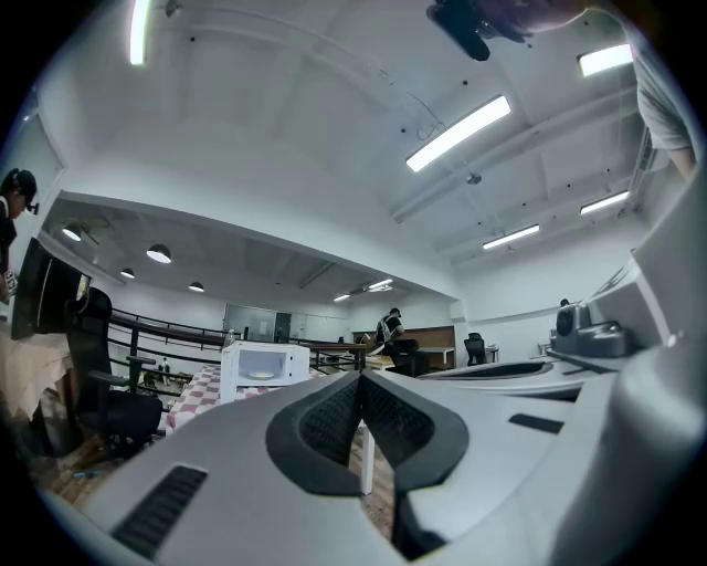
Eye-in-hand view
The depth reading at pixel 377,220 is two hundred ninety-one centimetres.
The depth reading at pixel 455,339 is four hundred twenty-two centimetres.
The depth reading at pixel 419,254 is three hundred forty-six centimetres.
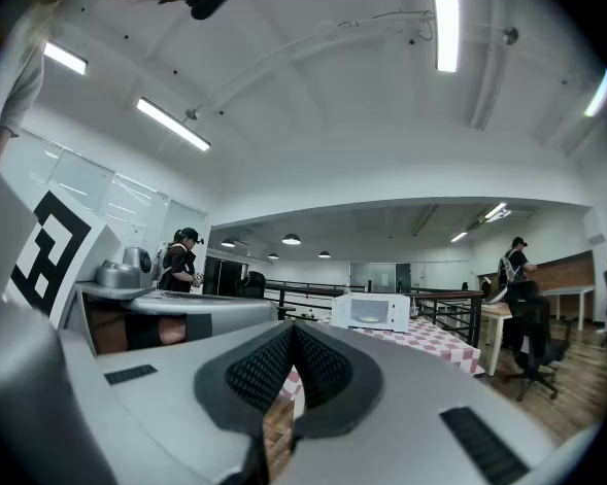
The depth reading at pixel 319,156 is two hundred forty-eight centimetres.
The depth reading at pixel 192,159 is two hundred seventy-six centimetres.
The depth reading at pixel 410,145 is one hundred eighty-four centimetres.
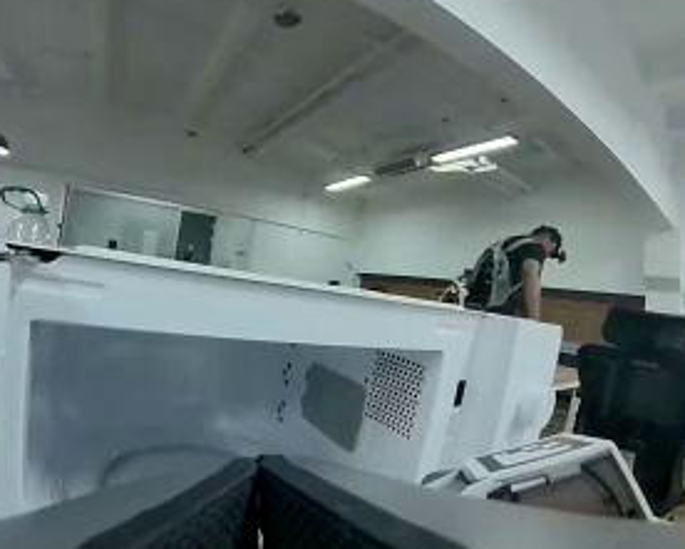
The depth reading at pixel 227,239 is five hundred thirty-two centimetres.
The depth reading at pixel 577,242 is four hundred thirty-four centimetres.
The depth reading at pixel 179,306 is seventeen centimetres.
